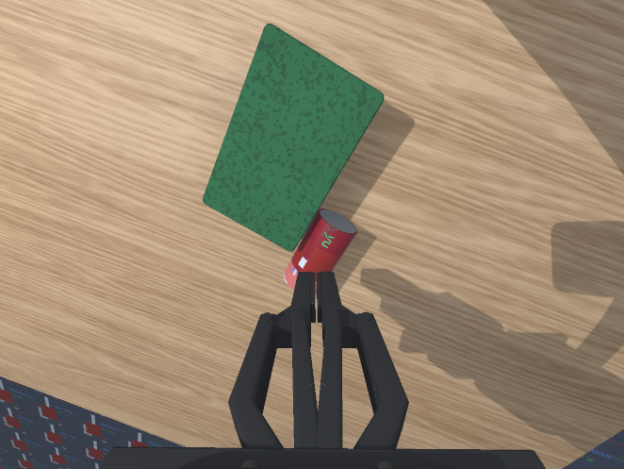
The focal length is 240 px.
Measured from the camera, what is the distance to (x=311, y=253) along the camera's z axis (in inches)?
6.84

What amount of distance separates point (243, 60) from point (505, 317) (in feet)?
0.93

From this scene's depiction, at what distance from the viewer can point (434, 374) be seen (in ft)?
0.80

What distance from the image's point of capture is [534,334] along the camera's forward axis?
21.1 centimetres

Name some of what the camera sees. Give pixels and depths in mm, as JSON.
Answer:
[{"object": "battery", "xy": [320, 245], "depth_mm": 169}, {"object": "sponge", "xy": [288, 138], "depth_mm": 143}]

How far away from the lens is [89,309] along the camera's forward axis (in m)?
0.28

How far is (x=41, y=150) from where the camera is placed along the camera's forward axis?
0.21 meters

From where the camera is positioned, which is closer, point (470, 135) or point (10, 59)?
point (470, 135)

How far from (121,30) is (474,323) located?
1.152ft

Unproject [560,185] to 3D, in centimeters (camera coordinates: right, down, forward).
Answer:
(16.6, -3.3, 16.4)

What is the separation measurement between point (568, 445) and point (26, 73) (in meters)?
0.59

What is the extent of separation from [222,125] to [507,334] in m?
0.29

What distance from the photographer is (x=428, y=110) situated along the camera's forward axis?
157 millimetres

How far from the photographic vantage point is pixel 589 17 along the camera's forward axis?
0.13 m

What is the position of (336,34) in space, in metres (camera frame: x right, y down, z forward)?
(0.015, -0.123, 0.148)

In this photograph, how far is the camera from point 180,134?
0.18 meters
